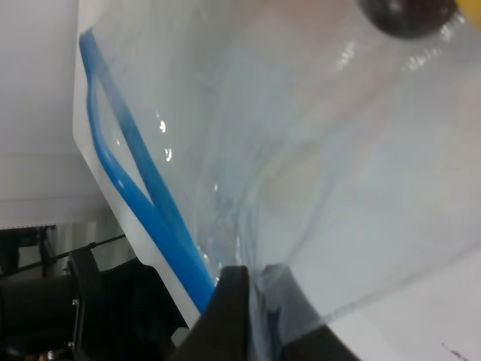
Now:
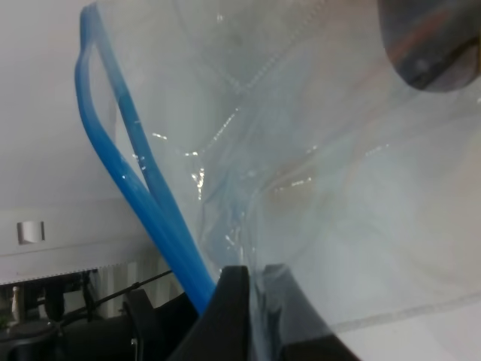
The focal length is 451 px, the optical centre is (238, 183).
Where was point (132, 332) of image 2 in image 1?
[74, 293]
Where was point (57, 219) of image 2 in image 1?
[14, 170]
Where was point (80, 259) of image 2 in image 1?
[35, 213]
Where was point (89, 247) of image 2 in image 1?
[47, 202]
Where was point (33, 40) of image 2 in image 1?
out of view
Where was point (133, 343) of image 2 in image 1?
[74, 304]
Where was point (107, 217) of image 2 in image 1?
[67, 174]
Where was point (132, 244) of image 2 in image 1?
[92, 204]
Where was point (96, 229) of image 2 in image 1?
[55, 185]
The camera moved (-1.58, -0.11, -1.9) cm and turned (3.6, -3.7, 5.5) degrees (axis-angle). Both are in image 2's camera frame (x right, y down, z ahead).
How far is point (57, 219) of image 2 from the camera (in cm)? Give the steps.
In image 1: (14, 170)
Lens distortion: small
Corrected for the turn = (14, 170) rotated by (-3.6, 3.7, -5.5) degrees = (50, 218)
Shift in x = 50 - 57 = -7 px, too small to triangulate
Depth by eye ~ 165.0 cm
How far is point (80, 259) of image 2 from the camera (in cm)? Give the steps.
In image 1: (35, 213)
Lens distortion: small
Corrected for the turn = (35, 213) rotated by (-3.6, 3.7, -5.5) degrees = (73, 258)
Shift in x = 73 - 80 = -7 px, too small to triangulate
Depth by eye ~ 179.7 cm
